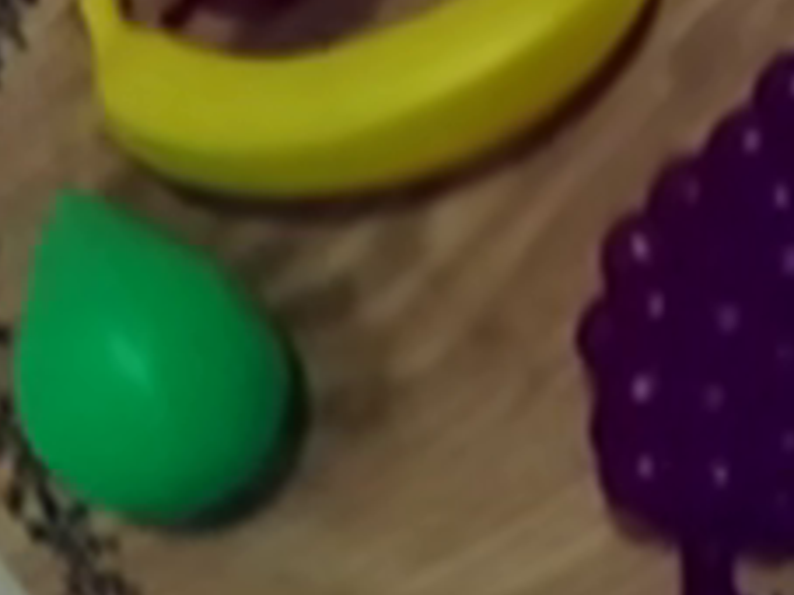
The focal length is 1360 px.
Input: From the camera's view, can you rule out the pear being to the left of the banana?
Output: no
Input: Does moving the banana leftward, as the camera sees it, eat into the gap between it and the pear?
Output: yes
